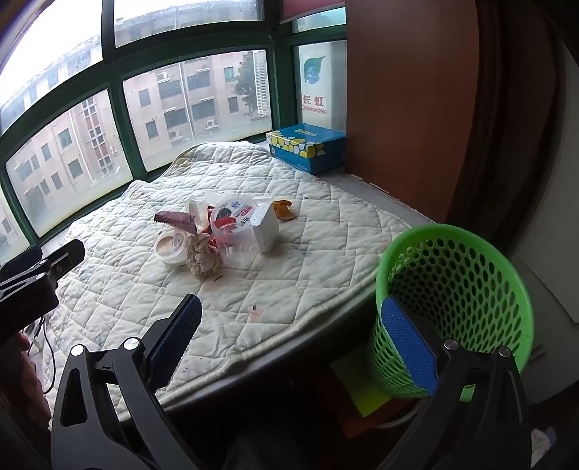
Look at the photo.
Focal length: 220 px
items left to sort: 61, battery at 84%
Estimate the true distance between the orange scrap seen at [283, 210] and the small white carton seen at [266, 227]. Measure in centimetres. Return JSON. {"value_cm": 9.1}
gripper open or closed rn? The gripper is open.
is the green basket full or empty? looks empty
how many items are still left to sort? There are 61 items left to sort.
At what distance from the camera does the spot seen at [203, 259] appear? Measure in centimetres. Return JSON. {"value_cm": 31.5}
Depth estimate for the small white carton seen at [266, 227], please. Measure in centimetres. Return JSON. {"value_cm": 34.6}
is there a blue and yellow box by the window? yes, there is
